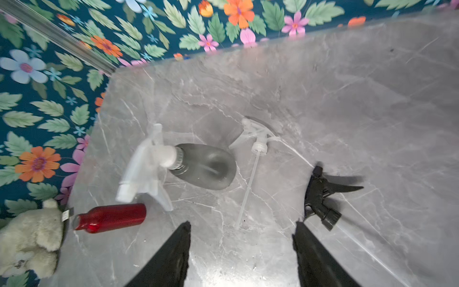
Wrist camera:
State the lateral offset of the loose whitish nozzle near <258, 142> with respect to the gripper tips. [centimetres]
From here, 4.2cm right.

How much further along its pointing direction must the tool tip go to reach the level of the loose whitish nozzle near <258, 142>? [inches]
Approx. 9.1in.

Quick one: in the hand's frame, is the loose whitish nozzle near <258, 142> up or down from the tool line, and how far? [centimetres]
You'd move 6.4cm down.

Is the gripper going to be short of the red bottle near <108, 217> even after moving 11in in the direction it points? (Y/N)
N

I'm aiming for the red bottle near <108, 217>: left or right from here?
Going by the photo, left.

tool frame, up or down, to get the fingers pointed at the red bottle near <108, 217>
The gripper should go down.

